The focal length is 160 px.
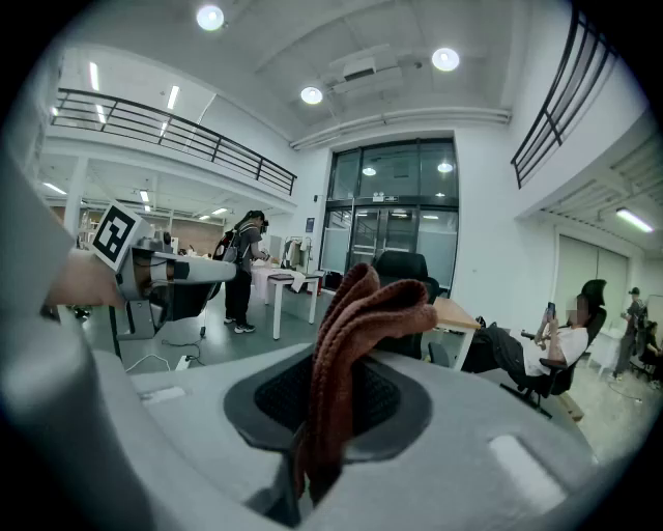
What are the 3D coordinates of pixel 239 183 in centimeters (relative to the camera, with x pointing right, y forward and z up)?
(-217.0, 310.2, 199.8)

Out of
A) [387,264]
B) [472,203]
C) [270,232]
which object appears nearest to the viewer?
[387,264]

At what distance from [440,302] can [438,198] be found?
2.787 metres

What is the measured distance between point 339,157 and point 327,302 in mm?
4396

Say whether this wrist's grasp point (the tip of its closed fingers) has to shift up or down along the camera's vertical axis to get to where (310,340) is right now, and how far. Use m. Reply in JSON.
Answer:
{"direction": "down", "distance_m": 0.829}

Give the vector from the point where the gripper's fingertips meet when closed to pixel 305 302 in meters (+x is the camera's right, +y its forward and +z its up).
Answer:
(-0.588, 3.220, -0.681)

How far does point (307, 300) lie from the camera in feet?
11.449

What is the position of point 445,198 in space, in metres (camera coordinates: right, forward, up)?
(2.518, 2.884, 1.552)

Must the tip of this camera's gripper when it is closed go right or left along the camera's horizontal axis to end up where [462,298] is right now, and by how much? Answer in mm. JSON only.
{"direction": "right", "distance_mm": 2578}

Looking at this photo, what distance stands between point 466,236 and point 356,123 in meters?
3.802

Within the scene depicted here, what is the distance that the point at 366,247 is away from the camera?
3.884m

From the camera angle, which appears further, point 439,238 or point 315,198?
point 315,198

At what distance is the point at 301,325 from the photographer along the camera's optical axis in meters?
2.208

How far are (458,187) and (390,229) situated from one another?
6.272ft

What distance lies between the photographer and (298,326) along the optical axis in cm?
215.7

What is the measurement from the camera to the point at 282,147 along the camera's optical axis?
161.24 inches

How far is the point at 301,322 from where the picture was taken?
231.1cm

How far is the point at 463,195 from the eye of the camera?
253.4 cm

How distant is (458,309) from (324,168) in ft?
15.443

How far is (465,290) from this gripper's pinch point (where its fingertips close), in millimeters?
3600

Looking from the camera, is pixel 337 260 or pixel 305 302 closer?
pixel 305 302

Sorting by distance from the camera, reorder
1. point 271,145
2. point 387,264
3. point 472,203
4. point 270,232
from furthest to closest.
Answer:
point 270,232
point 271,145
point 472,203
point 387,264

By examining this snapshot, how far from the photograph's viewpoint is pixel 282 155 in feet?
13.653

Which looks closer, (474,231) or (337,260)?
(474,231)

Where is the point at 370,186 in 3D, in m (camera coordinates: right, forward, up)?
(1.015, 3.890, 2.214)

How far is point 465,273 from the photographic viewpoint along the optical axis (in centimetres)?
255.4

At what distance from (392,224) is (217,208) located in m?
5.385
